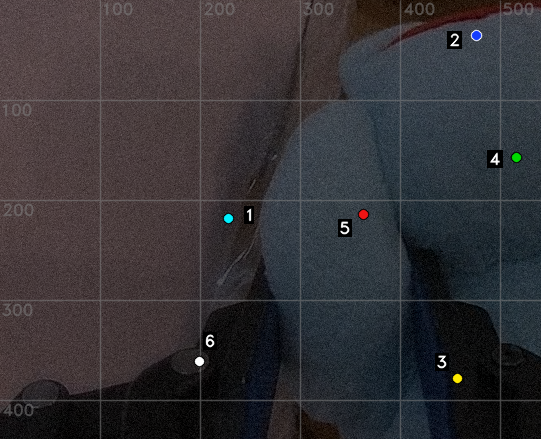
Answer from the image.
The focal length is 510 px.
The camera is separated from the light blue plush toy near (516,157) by 9.6 cm.
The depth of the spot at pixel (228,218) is 26.7 cm.
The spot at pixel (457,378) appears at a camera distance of 7.6 cm.
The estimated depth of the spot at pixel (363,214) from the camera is 10.2 cm.
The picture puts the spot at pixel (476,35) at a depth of 10.6 cm.
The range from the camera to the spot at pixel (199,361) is 8.4 cm.
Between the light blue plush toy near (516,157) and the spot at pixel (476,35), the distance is 3.2 cm.
